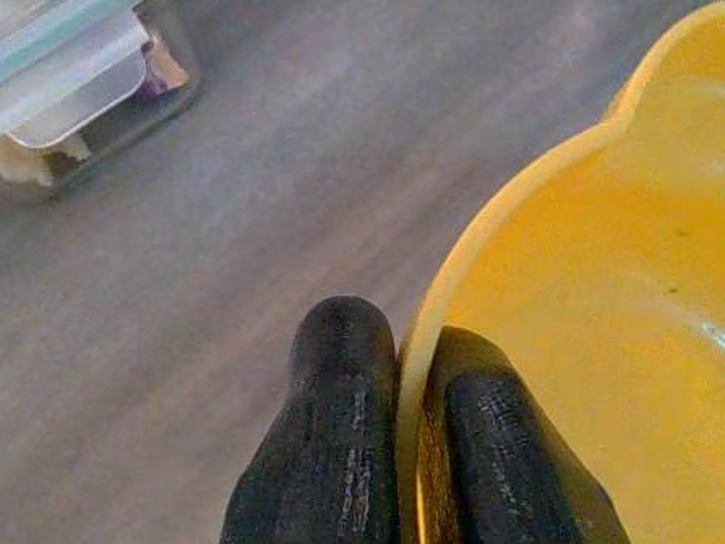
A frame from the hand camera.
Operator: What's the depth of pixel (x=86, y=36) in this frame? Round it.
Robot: 8 inches
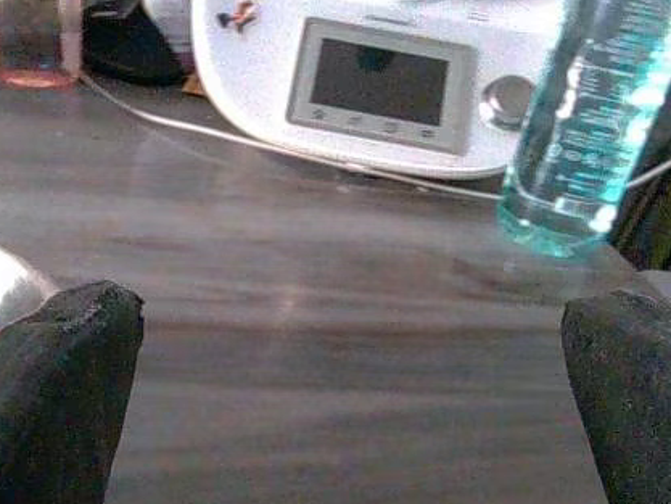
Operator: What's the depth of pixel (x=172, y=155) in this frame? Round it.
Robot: 17 inches
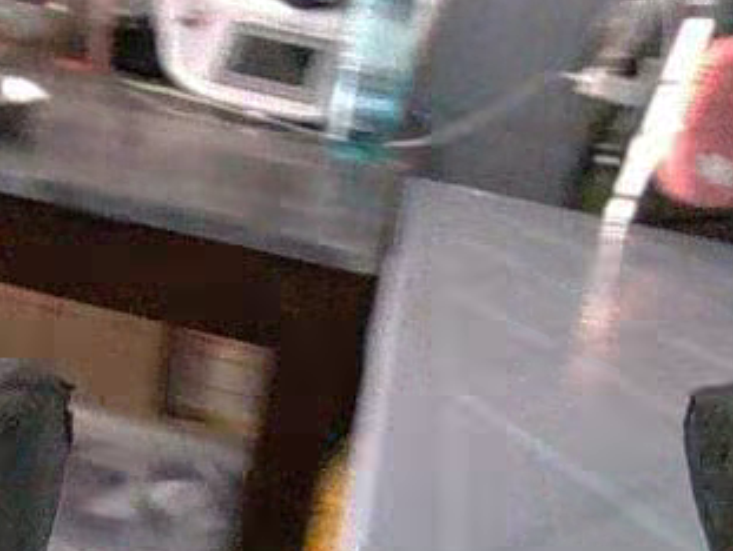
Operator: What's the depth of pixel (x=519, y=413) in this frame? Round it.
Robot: 16 inches
